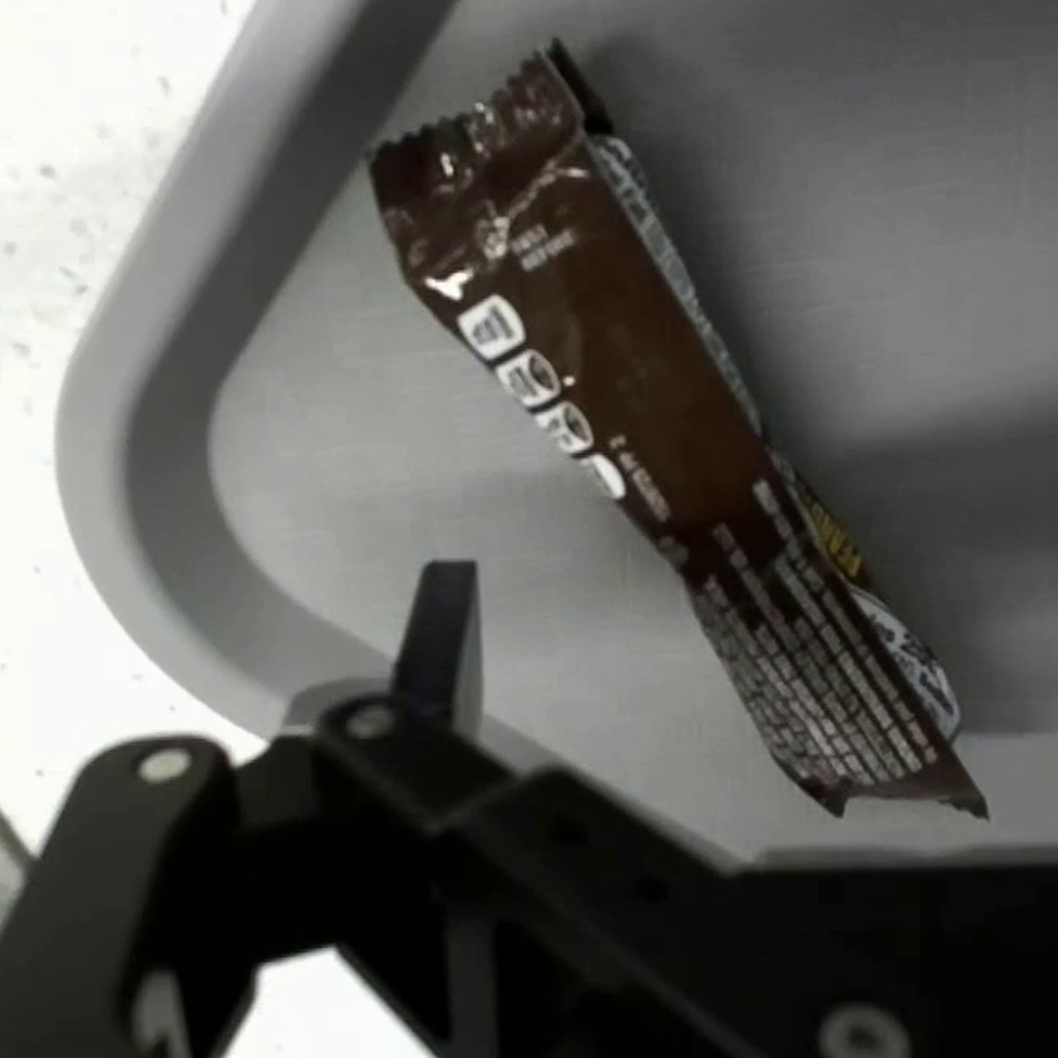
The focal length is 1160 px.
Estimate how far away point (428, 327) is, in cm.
18.4
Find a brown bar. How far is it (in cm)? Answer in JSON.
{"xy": [645, 386], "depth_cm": 15.5}
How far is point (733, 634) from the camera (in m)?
0.170
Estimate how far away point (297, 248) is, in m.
0.177
